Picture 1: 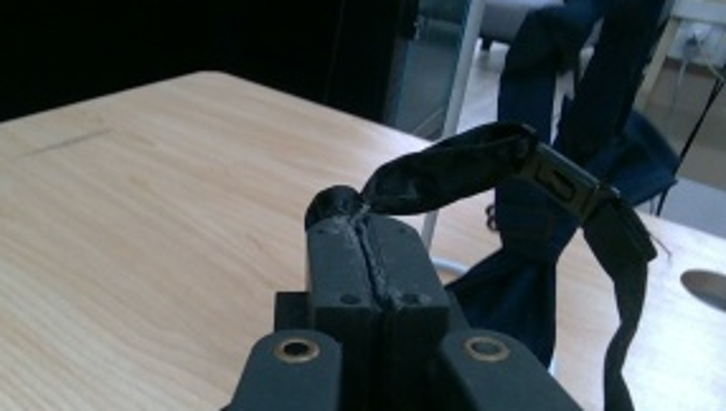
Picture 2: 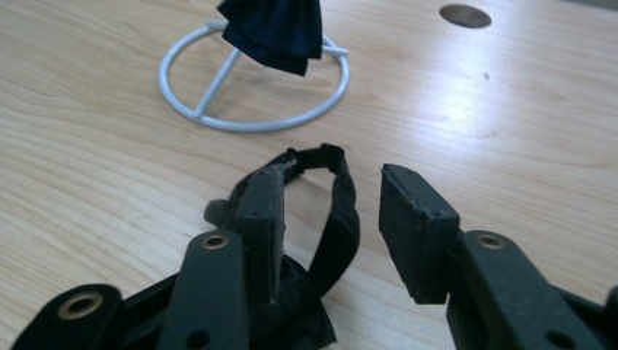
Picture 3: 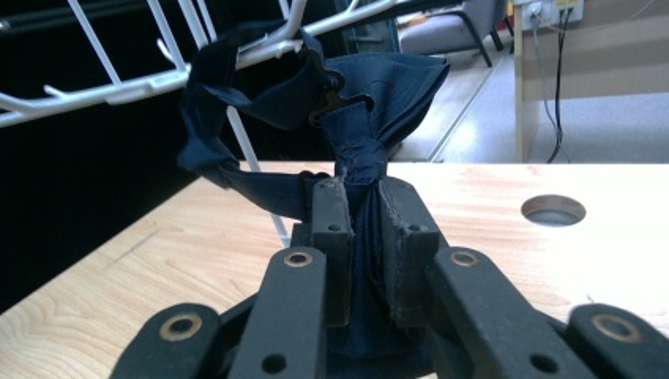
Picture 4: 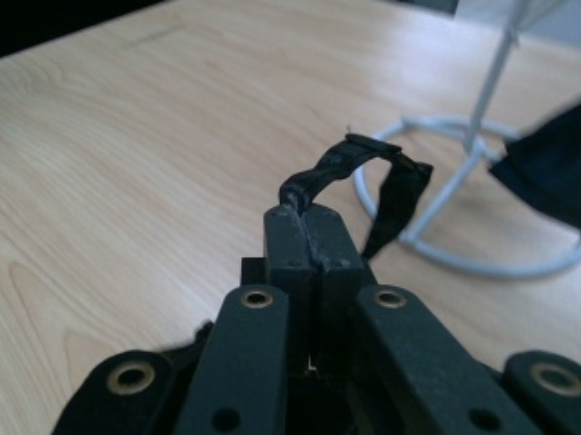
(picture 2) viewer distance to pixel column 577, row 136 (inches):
8.2
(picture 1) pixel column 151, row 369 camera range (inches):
9.9
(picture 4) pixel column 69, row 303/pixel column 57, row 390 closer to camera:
pixel column 57, row 390
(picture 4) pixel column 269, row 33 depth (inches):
16.0
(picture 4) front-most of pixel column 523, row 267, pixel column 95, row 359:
pixel column 95, row 359
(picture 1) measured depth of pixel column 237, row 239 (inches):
13.9
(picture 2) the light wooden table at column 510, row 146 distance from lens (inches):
7.8
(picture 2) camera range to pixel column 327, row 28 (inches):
10.9
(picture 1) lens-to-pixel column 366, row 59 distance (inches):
57.4
